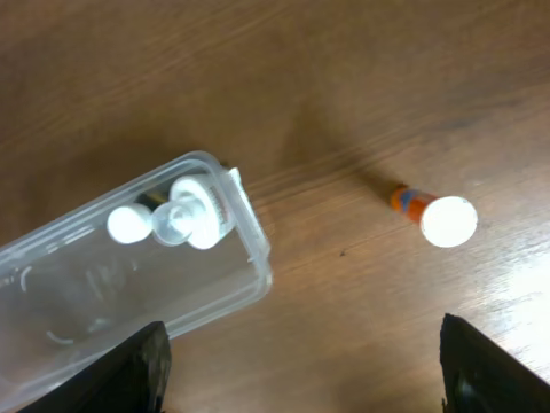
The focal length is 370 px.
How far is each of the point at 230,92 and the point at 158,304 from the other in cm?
25.0

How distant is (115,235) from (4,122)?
24.6cm

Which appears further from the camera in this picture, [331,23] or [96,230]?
[96,230]

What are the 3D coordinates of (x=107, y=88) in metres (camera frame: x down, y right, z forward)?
(-0.126, -0.180, 0.404)

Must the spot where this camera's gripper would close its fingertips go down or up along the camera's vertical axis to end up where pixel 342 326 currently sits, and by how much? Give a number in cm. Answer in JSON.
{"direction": "down", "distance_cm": 9.7}

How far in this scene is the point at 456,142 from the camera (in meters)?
0.365

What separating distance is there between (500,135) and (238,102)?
0.872 ft

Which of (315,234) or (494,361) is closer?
(494,361)

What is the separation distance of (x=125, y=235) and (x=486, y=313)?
365 millimetres

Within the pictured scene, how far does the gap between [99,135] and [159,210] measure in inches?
7.02

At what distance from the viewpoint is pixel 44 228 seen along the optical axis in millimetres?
326

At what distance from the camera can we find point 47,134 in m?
0.420

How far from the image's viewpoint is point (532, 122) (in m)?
0.353

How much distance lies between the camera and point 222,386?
0.435m

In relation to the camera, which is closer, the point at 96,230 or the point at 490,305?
the point at 490,305

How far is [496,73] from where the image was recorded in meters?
0.352

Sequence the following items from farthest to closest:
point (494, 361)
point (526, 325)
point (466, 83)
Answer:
point (526, 325)
point (466, 83)
point (494, 361)

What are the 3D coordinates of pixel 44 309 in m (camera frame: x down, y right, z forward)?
(0.122, -0.273, 0.449)

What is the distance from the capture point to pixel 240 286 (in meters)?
0.414

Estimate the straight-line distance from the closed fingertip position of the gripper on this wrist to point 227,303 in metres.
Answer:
0.239

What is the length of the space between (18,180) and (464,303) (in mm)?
513

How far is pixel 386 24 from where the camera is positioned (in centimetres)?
35.9

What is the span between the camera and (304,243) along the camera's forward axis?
0.399 meters

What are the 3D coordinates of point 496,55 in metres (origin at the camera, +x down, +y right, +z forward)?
(-0.147, 0.216, 0.350)

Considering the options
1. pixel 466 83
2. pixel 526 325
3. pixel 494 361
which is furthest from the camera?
pixel 526 325

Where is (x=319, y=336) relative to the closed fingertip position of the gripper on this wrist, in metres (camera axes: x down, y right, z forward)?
(0.110, 0.046, 0.317)

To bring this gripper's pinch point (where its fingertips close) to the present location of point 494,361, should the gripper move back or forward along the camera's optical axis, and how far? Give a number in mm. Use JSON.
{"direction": "back", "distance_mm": 24}
